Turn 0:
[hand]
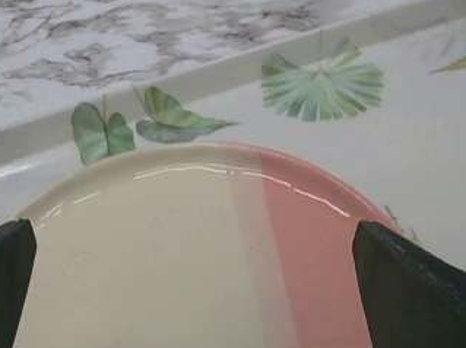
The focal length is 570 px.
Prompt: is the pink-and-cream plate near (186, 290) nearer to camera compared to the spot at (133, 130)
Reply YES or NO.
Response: YES.

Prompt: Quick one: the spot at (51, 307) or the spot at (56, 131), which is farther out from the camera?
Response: The spot at (56, 131).

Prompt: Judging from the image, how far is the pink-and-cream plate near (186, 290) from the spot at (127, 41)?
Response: 20 centimeters.

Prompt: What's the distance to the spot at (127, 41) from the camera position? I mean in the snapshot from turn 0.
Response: 37 centimeters.

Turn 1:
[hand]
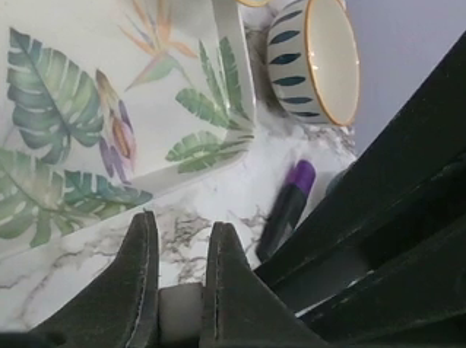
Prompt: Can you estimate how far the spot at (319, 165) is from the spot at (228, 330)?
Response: 48 centimeters.

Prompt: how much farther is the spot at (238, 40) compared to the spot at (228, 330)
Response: 33 centimeters.

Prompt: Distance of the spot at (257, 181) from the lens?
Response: 45 centimeters.

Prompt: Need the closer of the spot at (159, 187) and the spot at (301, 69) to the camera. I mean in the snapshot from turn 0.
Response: The spot at (159, 187).

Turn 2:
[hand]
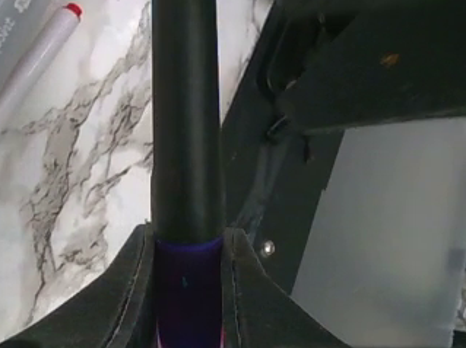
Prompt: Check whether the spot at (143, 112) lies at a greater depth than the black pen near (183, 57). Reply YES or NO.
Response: YES.

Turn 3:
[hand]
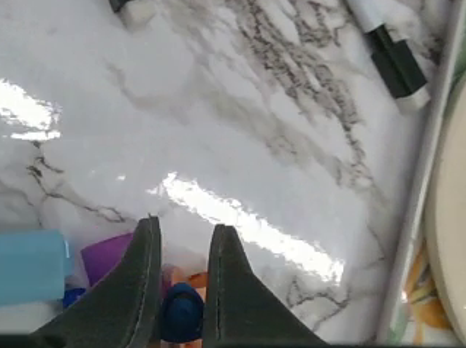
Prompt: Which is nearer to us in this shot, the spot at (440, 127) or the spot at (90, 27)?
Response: The spot at (90, 27).

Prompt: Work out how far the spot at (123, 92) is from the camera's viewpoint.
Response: 21 centimeters.

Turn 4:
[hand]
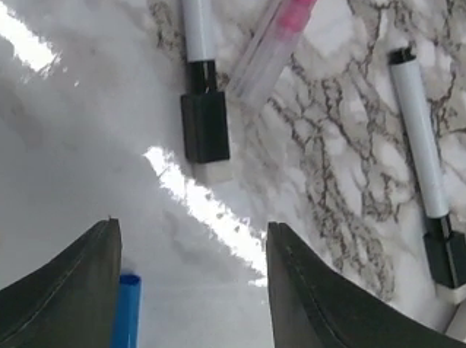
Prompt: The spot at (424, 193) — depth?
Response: 24 centimeters.

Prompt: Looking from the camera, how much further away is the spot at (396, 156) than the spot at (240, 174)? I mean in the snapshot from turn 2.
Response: 19 centimeters.

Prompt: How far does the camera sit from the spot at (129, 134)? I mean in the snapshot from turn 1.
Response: 32 centimeters.

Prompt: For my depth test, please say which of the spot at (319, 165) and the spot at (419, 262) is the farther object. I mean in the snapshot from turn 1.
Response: The spot at (319, 165).

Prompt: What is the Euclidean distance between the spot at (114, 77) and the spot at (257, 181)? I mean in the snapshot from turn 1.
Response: 17 centimeters.

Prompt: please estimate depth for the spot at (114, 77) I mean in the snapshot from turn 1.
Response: 31 centimeters.

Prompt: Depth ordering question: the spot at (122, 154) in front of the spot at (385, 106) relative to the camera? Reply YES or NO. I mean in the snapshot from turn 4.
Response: YES.

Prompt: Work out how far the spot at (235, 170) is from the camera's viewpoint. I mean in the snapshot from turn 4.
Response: 20 centimeters.

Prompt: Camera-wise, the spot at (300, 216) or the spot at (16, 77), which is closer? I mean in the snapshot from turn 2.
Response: The spot at (16, 77).

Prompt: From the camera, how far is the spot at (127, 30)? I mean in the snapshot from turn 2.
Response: 27 centimeters.

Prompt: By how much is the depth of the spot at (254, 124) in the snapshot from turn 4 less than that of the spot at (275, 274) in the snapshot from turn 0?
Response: 3 centimeters.

